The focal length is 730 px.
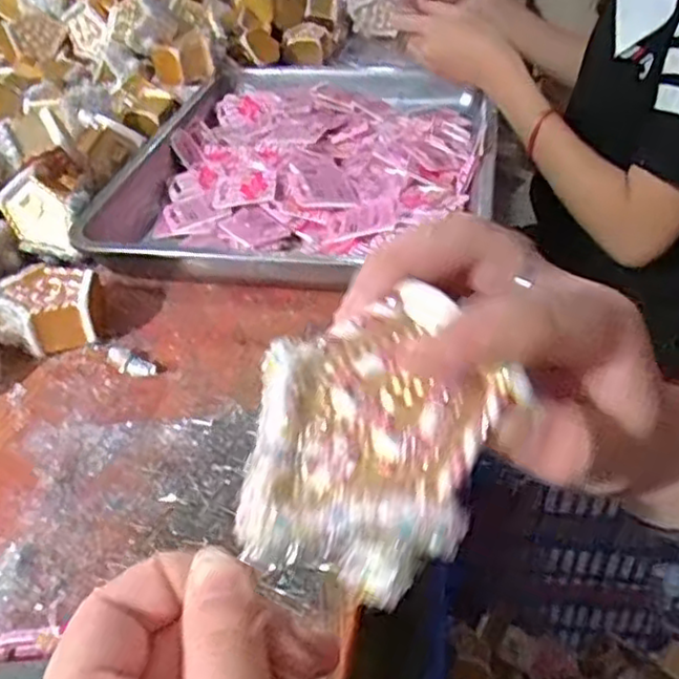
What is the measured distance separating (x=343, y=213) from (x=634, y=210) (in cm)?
27.5

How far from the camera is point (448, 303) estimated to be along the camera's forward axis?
0.20 meters

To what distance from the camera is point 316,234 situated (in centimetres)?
65.7

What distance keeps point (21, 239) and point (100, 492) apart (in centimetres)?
28.7

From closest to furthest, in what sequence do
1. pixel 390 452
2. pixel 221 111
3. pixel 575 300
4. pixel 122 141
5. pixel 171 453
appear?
pixel 390 452, pixel 575 300, pixel 171 453, pixel 122 141, pixel 221 111

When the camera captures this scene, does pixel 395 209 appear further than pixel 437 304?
Yes

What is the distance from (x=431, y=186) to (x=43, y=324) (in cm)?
36.9

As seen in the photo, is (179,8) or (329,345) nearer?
(329,345)

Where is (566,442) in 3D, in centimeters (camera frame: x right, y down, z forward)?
(6.2, 2.8, 20.4)

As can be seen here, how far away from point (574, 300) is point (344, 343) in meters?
0.07

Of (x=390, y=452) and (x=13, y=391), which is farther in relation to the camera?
(x=13, y=391)

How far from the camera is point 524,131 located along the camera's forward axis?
0.75m

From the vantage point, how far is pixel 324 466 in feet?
0.62

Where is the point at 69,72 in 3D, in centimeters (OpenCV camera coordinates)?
(-33.8, -33.4, 90.3)

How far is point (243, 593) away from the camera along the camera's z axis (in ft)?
0.62

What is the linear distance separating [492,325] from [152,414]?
13.71 inches

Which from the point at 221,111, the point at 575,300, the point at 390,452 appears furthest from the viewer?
the point at 221,111

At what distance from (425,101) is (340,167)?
204mm

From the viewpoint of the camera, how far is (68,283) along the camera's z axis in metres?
0.54

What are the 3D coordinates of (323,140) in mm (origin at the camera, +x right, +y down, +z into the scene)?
(-17, -211, 778)

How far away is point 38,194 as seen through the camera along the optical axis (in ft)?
2.00

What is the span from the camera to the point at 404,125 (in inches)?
31.74

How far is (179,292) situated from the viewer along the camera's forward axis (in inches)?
24.05
